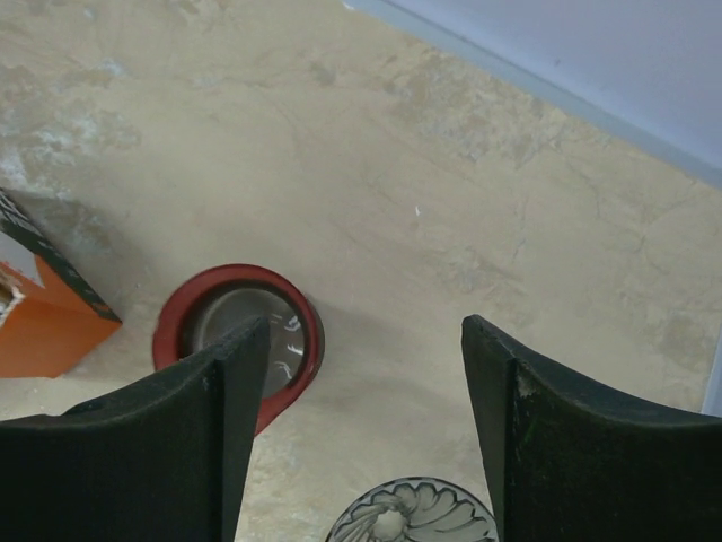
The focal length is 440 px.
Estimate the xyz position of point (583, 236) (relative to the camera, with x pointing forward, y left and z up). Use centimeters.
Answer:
(37.7, -18.4, 3.4)

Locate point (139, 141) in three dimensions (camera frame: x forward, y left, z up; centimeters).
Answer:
(33.1, 17.3, 10.2)

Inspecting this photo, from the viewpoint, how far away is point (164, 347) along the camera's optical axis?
19.7 cm

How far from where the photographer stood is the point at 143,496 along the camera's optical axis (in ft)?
0.221

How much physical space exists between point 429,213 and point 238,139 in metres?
0.161

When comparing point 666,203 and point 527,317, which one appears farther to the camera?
point 666,203

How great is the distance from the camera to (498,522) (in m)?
0.109

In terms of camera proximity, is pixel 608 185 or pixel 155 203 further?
pixel 608 185

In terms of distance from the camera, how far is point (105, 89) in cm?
33.2

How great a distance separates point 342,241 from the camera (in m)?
0.344

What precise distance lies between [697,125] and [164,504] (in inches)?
19.25

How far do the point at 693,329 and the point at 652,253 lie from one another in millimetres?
74

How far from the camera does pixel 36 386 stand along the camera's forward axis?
0.296 meters

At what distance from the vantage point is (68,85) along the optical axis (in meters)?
0.329

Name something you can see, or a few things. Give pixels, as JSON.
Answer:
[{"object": "glass dripper", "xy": [412, 510]}]

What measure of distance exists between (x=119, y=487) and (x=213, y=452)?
3.5cm

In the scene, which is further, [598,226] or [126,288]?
[598,226]

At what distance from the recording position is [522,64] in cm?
39.5
